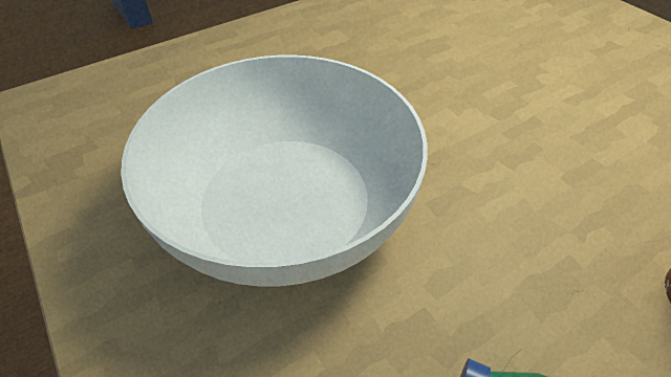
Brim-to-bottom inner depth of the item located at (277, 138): 69mm
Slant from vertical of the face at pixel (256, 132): 49 deg
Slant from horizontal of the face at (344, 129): 47 deg
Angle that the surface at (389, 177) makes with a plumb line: 42 deg
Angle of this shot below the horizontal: 49 deg
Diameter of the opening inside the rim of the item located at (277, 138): 216mm
